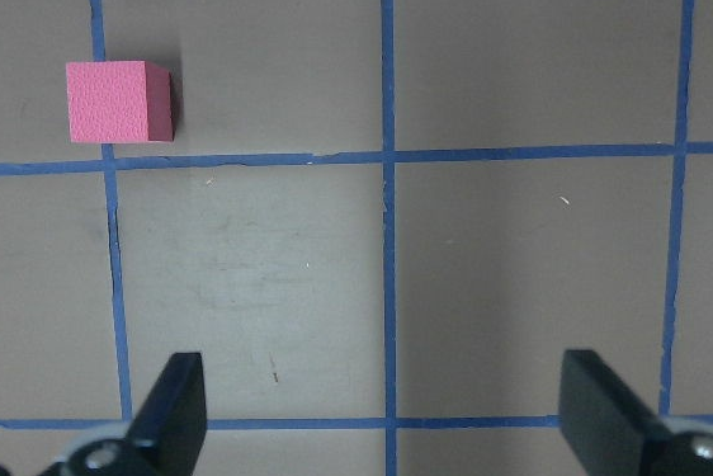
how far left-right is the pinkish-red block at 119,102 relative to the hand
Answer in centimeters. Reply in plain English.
Seen from the wrist camera, the pinkish-red block at 119,102 is offset from the fingertips by 18.2 centimeters to the left.
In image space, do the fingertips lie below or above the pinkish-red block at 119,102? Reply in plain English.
The fingertips appear below the pinkish-red block at 119,102 in the frame.
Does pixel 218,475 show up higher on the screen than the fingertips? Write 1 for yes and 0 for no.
0.
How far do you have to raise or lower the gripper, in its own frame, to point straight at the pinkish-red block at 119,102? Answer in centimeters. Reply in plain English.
The up/down move of the end effector in its own frame that lines it up with the pinkish-red block at 119,102 is 6.4 centimeters up.
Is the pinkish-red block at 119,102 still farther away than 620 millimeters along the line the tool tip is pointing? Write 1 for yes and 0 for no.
0
